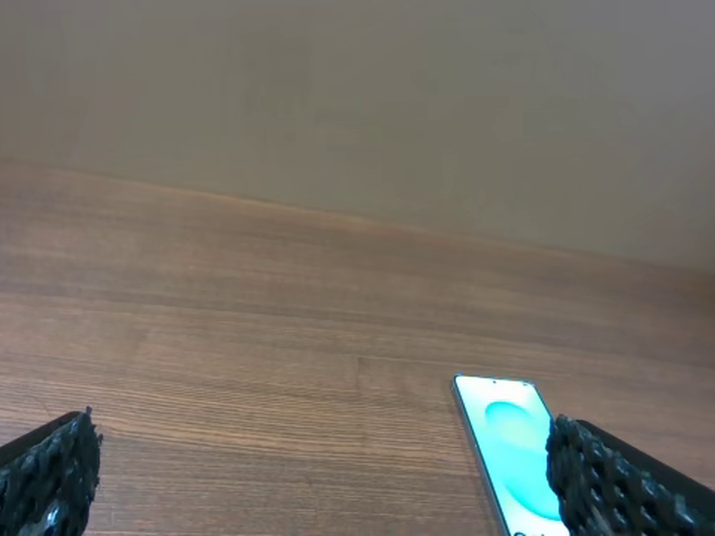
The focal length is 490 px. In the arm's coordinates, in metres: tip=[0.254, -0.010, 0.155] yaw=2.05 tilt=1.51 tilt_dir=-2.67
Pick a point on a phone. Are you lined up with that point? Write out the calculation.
Phone: pixel (502, 402)
Spot straight below the gripper: below the image
Gap right in the image ≈ 0.161 m
Gap up in the image ≈ 0.199 m
Image right, in the arm's axes = (cos(yaw), sin(yaw)) = (cos(2.05), sin(2.05)) = (-0.461, 0.887)
Image up, in the arm's axes = (-sin(yaw), cos(yaw)) = (-0.887, -0.461)
Move = gap right · image right + gap up · image up = 0.161 · (-0.461, 0.887) + 0.199 · (-0.887, -0.461) = (-0.251, 0.051) m
Target = tip + move = (0.254, -0.010) + (-0.251, 0.051) = (0.003, 0.041) m
Length of the move = √((-0.251)² + 0.051²) = 0.256 m
Lined up (within 0.02 m)? 0.256 ≥ 0.02, so no
